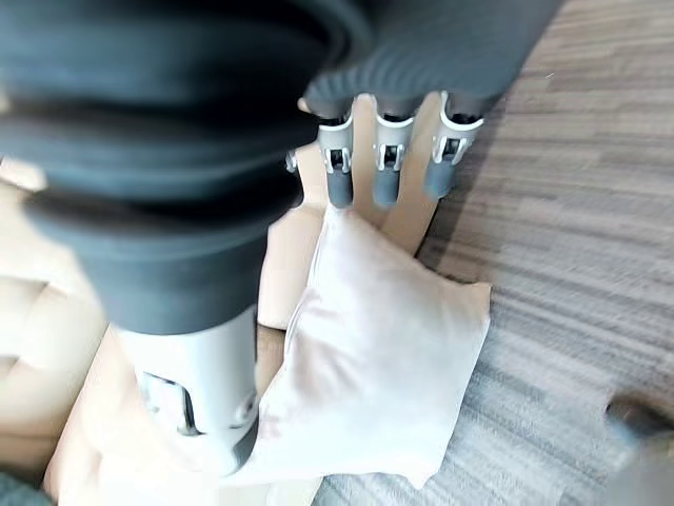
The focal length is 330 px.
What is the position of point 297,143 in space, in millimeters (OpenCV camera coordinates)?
(-5, -26, 69)

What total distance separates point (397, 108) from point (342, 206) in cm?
7.0

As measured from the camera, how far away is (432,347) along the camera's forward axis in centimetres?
55.1

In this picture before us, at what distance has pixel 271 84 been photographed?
2.29 inches

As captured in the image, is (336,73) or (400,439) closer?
(336,73)

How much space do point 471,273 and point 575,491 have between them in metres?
0.37

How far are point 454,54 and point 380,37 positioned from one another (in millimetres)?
21

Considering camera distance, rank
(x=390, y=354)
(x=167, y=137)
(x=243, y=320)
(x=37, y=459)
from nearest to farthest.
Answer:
(x=167, y=137)
(x=243, y=320)
(x=390, y=354)
(x=37, y=459)

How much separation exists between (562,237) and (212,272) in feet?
2.27

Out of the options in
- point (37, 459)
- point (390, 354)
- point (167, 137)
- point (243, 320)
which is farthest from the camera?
point (37, 459)

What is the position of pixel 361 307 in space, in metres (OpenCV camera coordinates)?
(0.057, 0.054, 0.467)

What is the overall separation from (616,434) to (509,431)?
0.463ft

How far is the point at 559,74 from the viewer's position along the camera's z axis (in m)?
0.67

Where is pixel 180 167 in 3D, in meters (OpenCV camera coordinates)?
(-0.022, -0.016, 0.052)

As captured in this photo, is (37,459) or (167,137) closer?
(167,137)

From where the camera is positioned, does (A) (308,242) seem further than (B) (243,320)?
Yes

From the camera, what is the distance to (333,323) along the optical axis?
1.494 feet

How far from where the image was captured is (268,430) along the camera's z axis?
0.41m

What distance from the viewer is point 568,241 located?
58.0 centimetres

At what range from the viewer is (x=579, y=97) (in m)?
0.63

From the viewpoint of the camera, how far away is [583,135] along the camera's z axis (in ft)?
2.01

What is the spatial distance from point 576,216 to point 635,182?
0.315ft

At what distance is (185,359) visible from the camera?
6.6 cm
